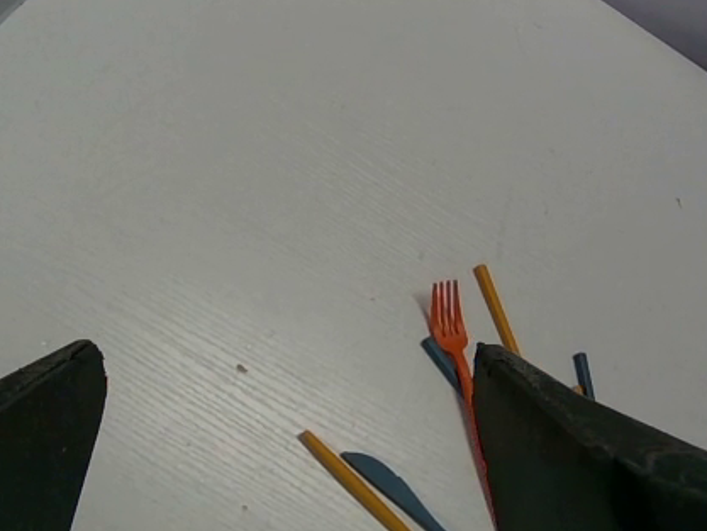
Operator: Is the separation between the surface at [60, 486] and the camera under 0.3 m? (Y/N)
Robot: Y
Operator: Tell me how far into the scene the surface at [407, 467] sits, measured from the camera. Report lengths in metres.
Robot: About 0.413 m from the camera.
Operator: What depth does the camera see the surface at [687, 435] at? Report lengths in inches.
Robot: Somewhere near 19.6 in.
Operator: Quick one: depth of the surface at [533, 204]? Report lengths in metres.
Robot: About 0.529 m from the camera.
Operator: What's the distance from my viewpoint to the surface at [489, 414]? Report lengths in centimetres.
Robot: That's 13.6 cm.
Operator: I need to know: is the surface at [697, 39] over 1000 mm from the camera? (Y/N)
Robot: N
